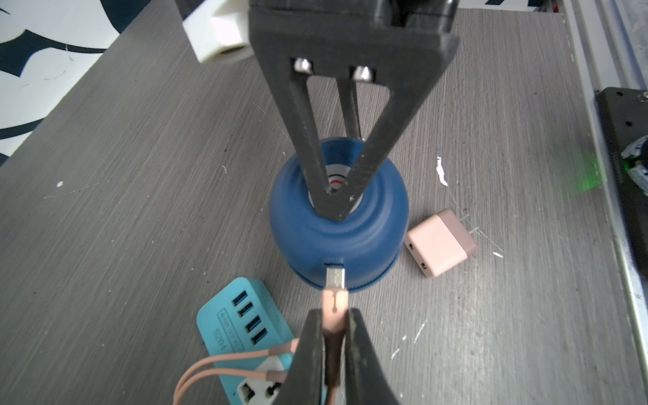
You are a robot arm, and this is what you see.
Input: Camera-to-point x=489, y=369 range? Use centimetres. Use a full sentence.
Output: The camera is separated from point x=489, y=369 by 17.6 cm.
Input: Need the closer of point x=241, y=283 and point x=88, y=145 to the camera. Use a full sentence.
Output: Depth-wise, of point x=241, y=283 and point x=88, y=145, the nearer is point x=241, y=283.
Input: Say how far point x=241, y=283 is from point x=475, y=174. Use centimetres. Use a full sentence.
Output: Point x=241, y=283 and point x=475, y=174 are 25.0 cm apart.
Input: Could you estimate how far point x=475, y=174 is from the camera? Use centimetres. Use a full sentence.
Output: Looking through the camera, point x=475, y=174 is about 24.2 cm away.
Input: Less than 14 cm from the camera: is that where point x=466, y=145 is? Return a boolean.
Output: false
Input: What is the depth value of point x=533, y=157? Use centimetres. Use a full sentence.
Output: Point x=533, y=157 has a depth from the camera of 24.5 cm.
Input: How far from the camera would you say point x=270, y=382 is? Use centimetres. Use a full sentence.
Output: In camera coordinates, point x=270, y=382 has a depth of 15.4 cm.
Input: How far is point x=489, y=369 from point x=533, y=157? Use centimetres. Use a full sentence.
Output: The distance of point x=489, y=369 from point x=533, y=157 is about 20.3 cm.
